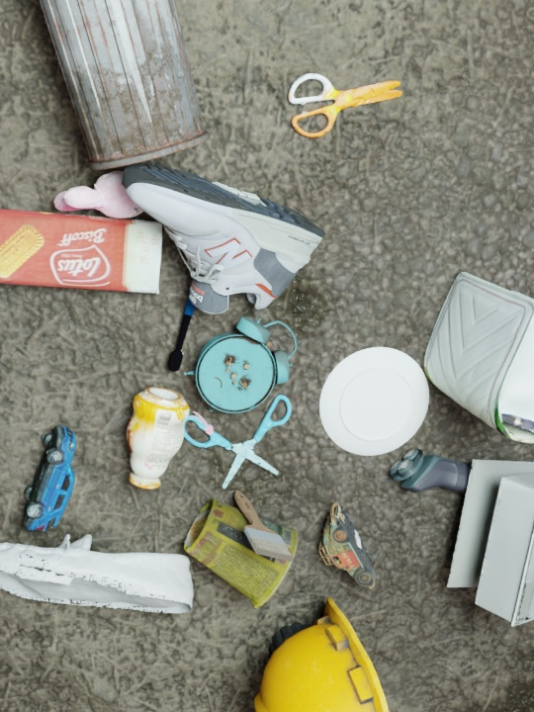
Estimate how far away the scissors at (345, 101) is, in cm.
96.4
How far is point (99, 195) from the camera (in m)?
0.897
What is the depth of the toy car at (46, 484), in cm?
100.1
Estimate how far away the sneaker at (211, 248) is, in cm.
92.6
